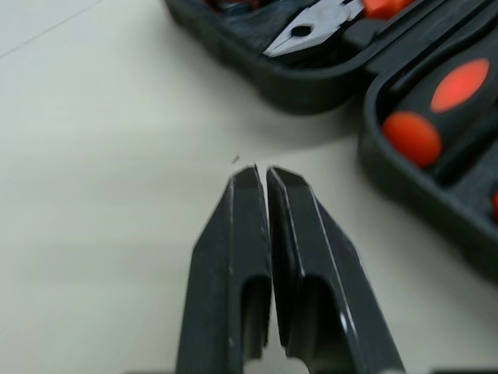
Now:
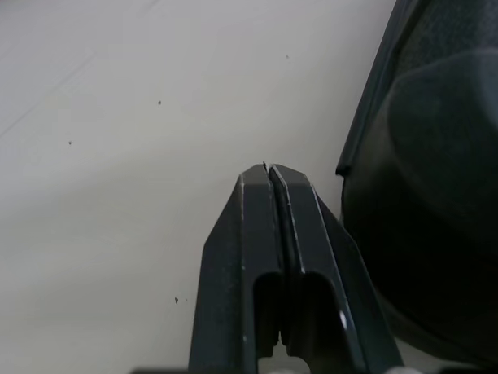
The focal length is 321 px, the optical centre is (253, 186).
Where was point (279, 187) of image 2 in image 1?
on the gripper
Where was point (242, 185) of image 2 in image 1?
on the gripper
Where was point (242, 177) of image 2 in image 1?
on the gripper
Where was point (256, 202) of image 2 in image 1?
on the gripper
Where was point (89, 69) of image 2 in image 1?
out of view
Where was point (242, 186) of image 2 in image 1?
on the gripper
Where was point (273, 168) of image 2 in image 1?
on the gripper
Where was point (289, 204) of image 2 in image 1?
on the gripper
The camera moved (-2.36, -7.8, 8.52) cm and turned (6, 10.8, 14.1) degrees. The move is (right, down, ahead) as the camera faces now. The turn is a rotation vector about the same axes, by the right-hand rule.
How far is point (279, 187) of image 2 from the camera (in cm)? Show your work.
In image 1: it moves with the camera, so can't triangulate
Depth by eye ≈ 7.5 cm
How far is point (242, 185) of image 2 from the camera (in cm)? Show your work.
In image 1: it moves with the camera, so can't triangulate
Depth by eye ≈ 7.3 cm
